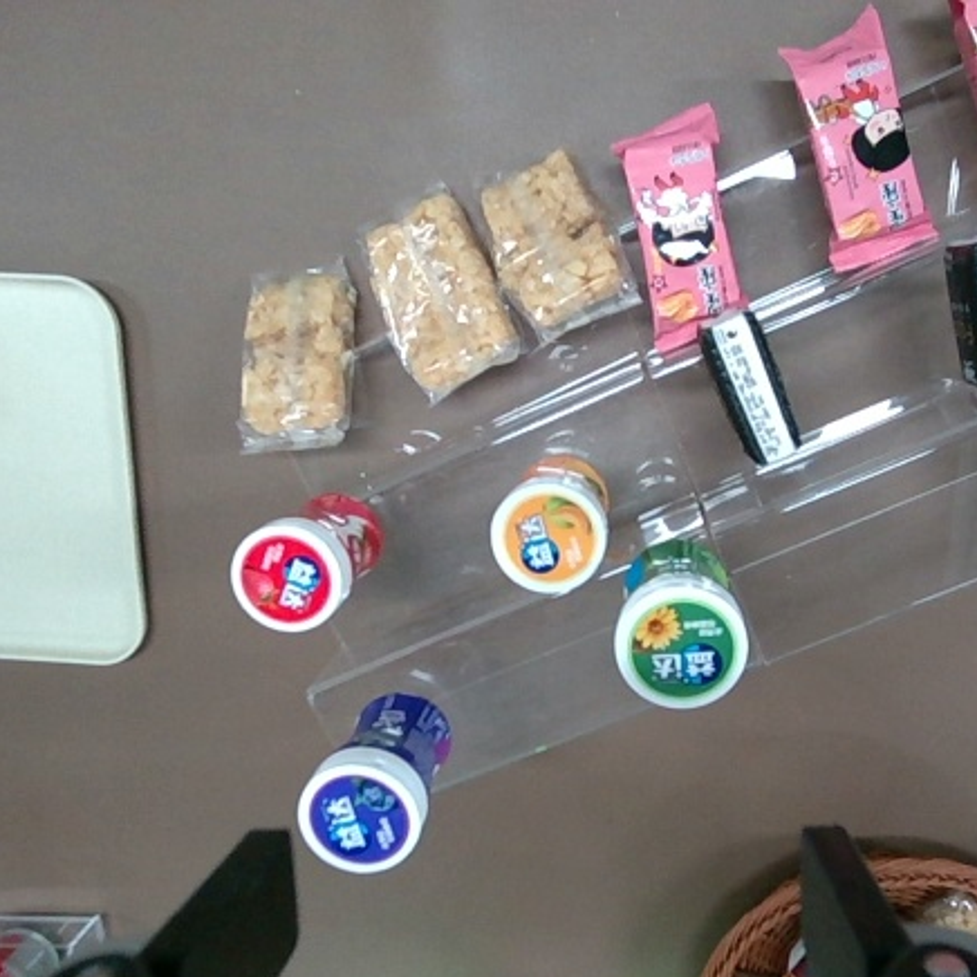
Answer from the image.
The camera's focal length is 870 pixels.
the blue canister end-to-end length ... 9.1 cm
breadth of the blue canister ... 4.9 cm
